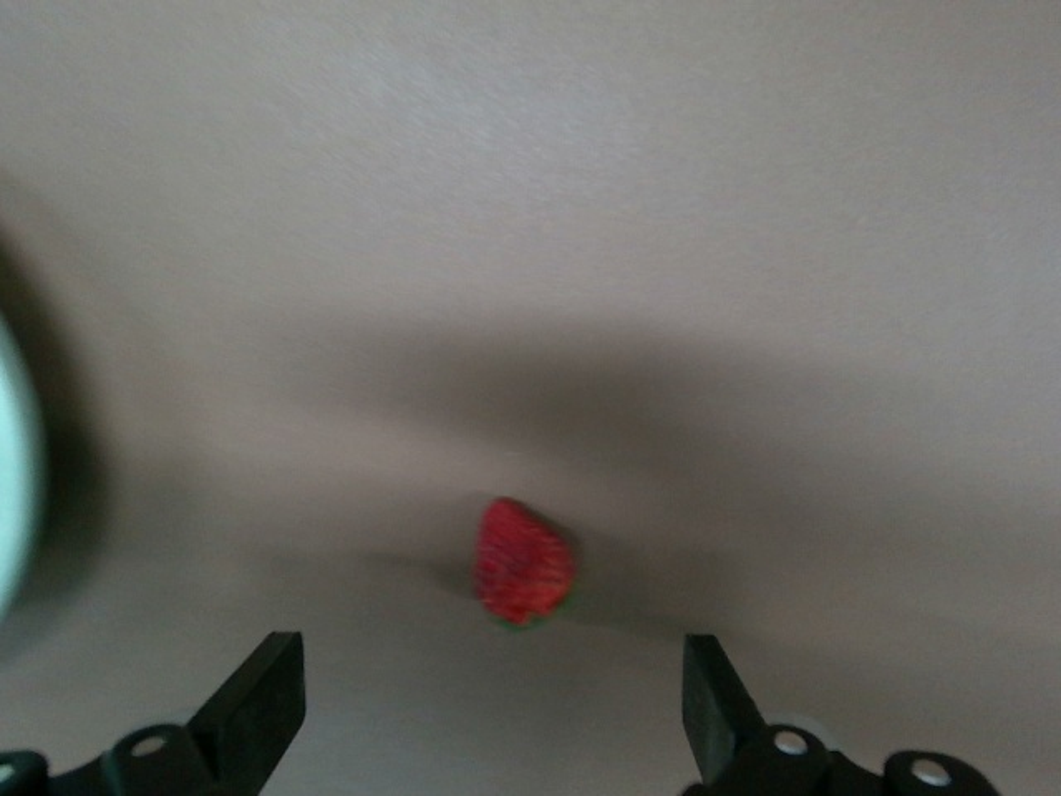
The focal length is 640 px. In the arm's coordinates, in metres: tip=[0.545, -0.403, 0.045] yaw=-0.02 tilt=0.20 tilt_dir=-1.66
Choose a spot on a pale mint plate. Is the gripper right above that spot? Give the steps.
Pale mint plate: pixel (20, 422)
Going straight down, the gripper lands at: (504, 566)
Gap right in the image ≈ -0.131 m
Gap up in the image ≈ 0.054 m
Image right, in the arm's axes = (cos(yaw), sin(yaw)) = (cos(-0.02), sin(-0.02)) = (1.000, -0.020)
Image up, in the arm's axes = (-sin(yaw), cos(yaw)) = (0.020, 1.000)
Move = gap right · image right + gap up · image up = -0.131 · (1.000, -0.020) + 0.054 · (0.020, 1.000) = (-0.130, 0.057) m
Target = tip + move = (0.545, -0.403) + (-0.130, 0.057) = (0.415, -0.346) m
Distance to move = √((-0.130)² + 0.057²) = 0.142 m
Lined up (within 0.02 m)? 0.142 ≥ 0.02, so no
